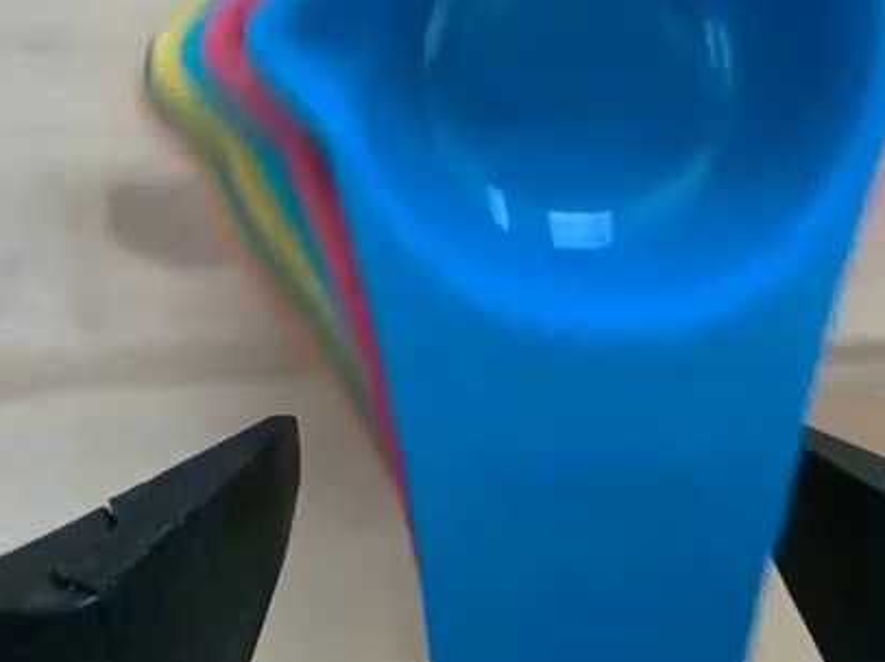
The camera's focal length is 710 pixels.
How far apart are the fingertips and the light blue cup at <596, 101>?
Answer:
About 5.2 centimetres.
